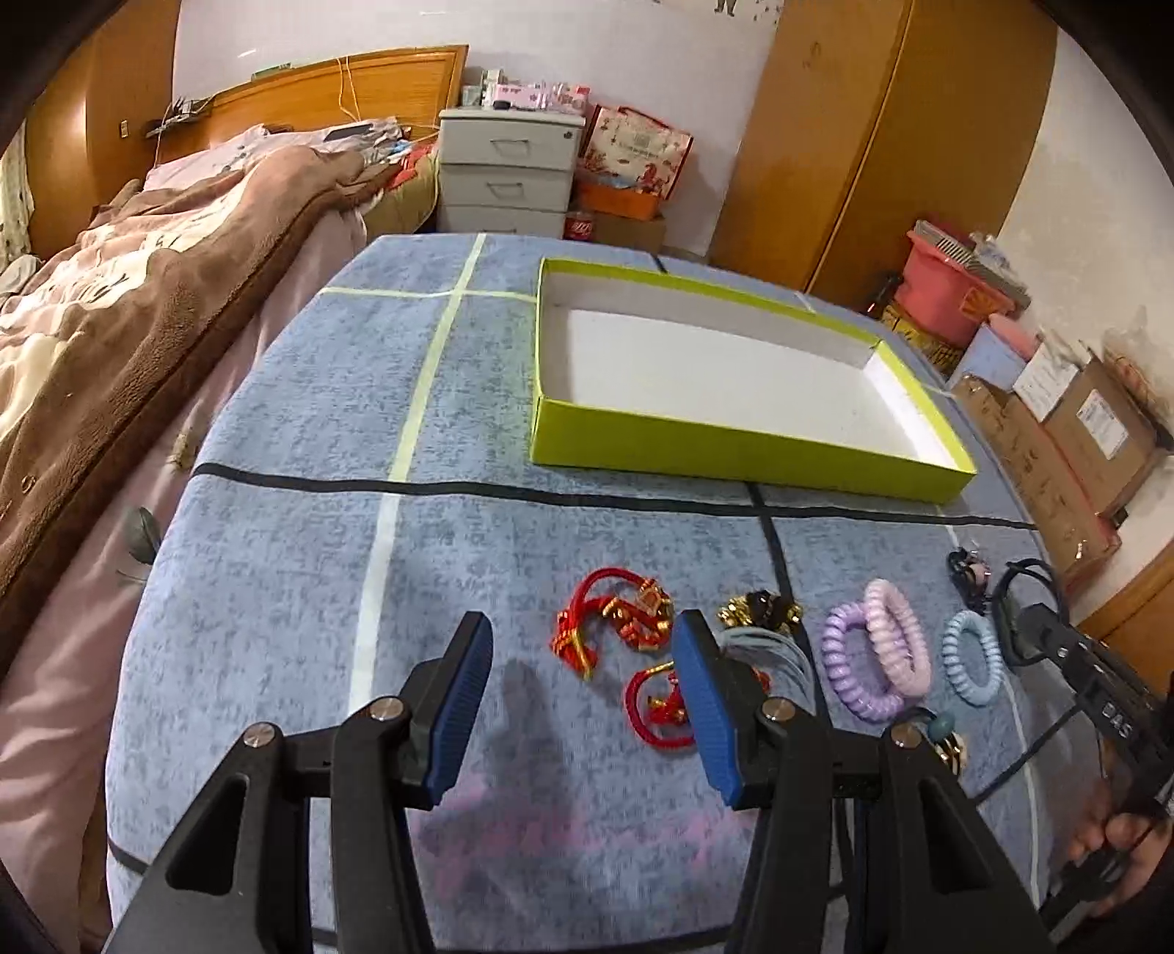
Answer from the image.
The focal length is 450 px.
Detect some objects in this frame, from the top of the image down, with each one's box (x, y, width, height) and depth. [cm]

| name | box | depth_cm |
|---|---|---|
| white drawer cabinet | [439, 109, 146, 128] | 99.5 |
| brown cardboard box | [593, 212, 73, 42] | 139.5 |
| yellow-green box | [531, 258, 445, 245] | 24.2 |
| red braided bracelet | [550, 567, 123, 112] | 14.8 |
| pink spiral hair tie | [864, 579, 68, 119] | 15.5 |
| purple spiral hair tie | [821, 602, 84, 120] | 13.4 |
| red braided bracelet | [624, 660, 70, 90] | 13.2 |

